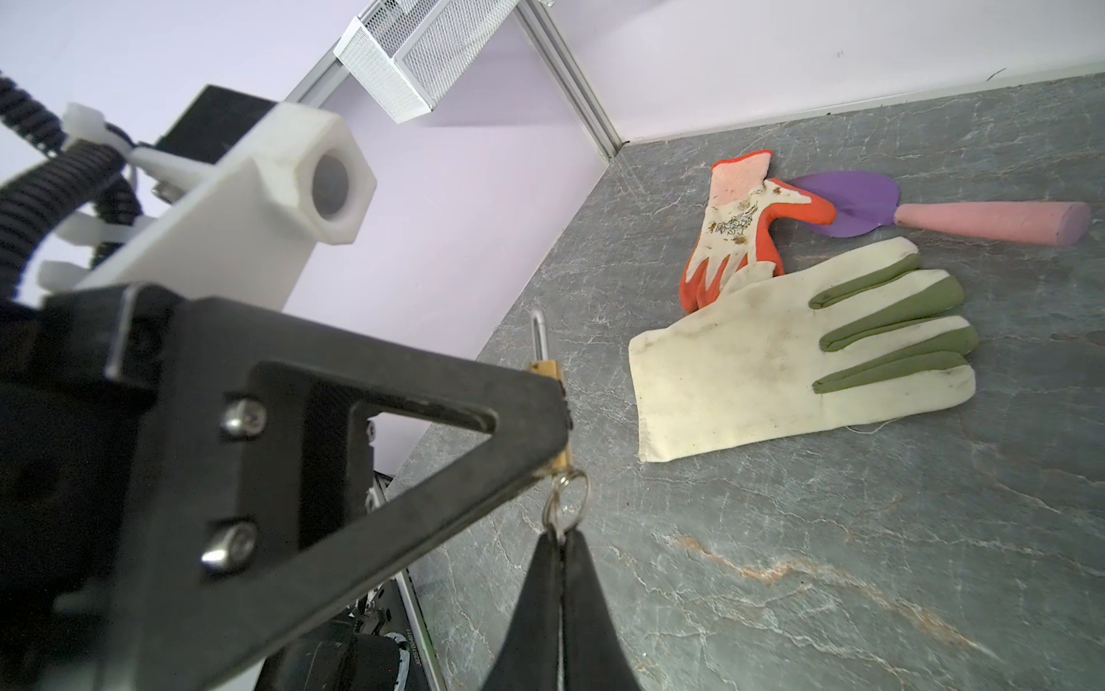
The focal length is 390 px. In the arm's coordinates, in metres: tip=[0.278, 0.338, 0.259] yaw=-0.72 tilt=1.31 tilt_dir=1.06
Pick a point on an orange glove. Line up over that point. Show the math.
Orange glove: at (738, 220)
Where the gripper would land: (554, 554)
Offset right in the picture ≈ 0.086 m
Offset up in the picture ≈ 0.347 m
Picture right, in the arm's axes = (cos(yaw), sin(yaw)) = (cos(-0.72), sin(-0.72)) = (0.752, -0.659)
Picture up, in the arm's axes = (-sin(yaw), cos(yaw)) = (0.659, 0.752)
Move = offset right · picture right + offset up · picture up = 0.086 · (0.752, -0.659) + 0.347 · (0.659, 0.752) = (0.293, 0.204) m
New position = tip + move = (0.278, 0.338) + (0.293, 0.204) = (0.571, 0.542) m
Distance to move = √(0.293² + 0.204²) = 0.357 m
Lined up before the move (within 0.02 m)? 0.357 ≥ 0.02, so no
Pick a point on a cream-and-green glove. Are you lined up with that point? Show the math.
Cream-and-green glove: at (795, 364)
Where the gripper would land: (554, 554)
Offset right in the picture ≈ 0.070 m
Offset up in the picture ≈ 0.174 m
Picture right, in the arm's axes = (cos(yaw), sin(yaw)) = (cos(-0.72), sin(-0.72)) = (0.752, -0.659)
Picture up, in the arm's axes = (-sin(yaw), cos(yaw)) = (0.659, 0.752)
Move = offset right · picture right + offset up · picture up = 0.070 · (0.752, -0.659) + 0.174 · (0.659, 0.752) = (0.167, 0.085) m
New position = tip + move = (0.278, 0.338) + (0.167, 0.085) = (0.445, 0.423) m
Distance to move = √(0.167² + 0.085²) = 0.187 m
Lined up (within 0.02 m)? 0.187 ≥ 0.02, so no
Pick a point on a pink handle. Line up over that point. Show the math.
Pink handle: at (993, 220)
Where the gripper would land: (554, 554)
Offset right in the picture ≈ 0.217 m
Offset up in the picture ≈ 0.205 m
Picture right, in the arm's axes = (cos(yaw), sin(yaw)) = (cos(-0.72), sin(-0.72)) = (0.752, -0.659)
Picture up, in the arm's axes = (-sin(yaw), cos(yaw)) = (0.659, 0.752)
Move = offset right · picture right + offset up · picture up = 0.217 · (0.752, -0.659) + 0.205 · (0.659, 0.752) = (0.298, 0.011) m
New position = tip + move = (0.278, 0.338) + (0.298, 0.011) = (0.576, 0.349) m
Distance to move = √(0.298² + 0.011²) = 0.298 m
Lined up before the move (within 0.02 m)? 0.298 ≥ 0.02, so no
